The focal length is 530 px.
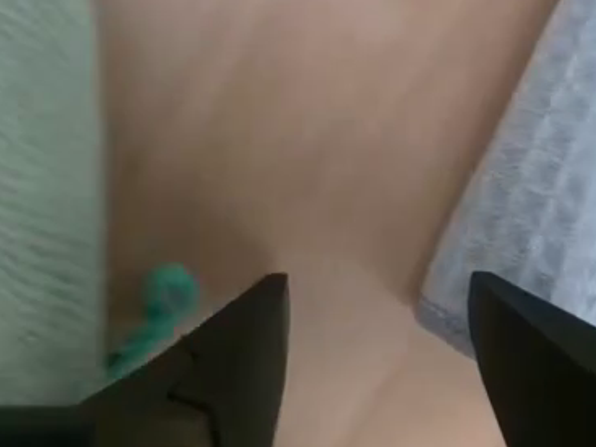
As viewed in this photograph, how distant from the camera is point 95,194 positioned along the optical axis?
8.4 cm

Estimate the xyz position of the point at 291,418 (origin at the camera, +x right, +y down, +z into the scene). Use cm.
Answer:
(-0.1, 4.6, 12.5)

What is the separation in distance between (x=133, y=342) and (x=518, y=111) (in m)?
0.094

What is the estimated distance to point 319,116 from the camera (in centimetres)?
10.5

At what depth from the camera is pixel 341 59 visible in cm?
10.3

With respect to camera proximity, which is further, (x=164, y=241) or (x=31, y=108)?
(x=164, y=241)

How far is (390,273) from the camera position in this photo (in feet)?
0.396

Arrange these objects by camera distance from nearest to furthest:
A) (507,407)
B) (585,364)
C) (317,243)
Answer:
1. (585,364)
2. (507,407)
3. (317,243)

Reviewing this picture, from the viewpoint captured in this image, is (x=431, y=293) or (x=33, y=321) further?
(x=431, y=293)

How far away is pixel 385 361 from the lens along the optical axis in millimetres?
128

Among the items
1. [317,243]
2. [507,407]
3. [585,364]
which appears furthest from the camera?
[317,243]

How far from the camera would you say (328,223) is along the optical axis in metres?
0.113

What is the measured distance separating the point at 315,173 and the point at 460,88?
0.037 meters

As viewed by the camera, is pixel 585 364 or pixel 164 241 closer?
pixel 585 364

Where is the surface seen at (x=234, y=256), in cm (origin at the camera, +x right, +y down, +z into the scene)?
(-1.3, 0.7, 10.9)

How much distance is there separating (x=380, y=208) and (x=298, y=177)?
2.1 centimetres

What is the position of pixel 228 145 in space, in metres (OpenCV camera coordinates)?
(-0.013, -0.015, 0.102)

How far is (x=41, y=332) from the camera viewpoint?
0.082 meters

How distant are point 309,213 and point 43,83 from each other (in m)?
0.055

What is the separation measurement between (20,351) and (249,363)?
0.035 metres

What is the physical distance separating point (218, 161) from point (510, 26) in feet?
0.229

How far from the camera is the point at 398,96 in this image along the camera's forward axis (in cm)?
10.9

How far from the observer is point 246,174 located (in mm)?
105
